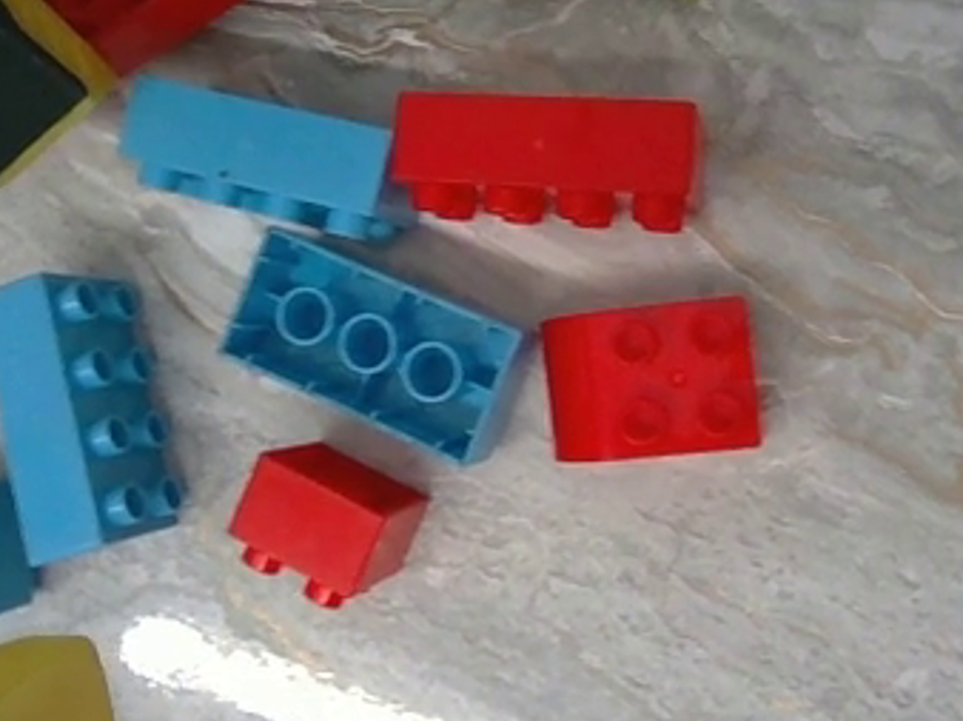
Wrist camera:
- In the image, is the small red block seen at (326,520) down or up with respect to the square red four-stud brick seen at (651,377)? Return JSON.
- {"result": "down"}
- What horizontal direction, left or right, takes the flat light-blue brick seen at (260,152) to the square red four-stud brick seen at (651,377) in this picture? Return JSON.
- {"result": "right"}
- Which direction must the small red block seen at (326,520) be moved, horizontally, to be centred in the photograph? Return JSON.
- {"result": "right"}
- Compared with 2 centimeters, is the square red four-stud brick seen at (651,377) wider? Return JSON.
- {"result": true}
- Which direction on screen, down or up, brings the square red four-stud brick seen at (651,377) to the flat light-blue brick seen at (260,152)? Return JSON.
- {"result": "up"}
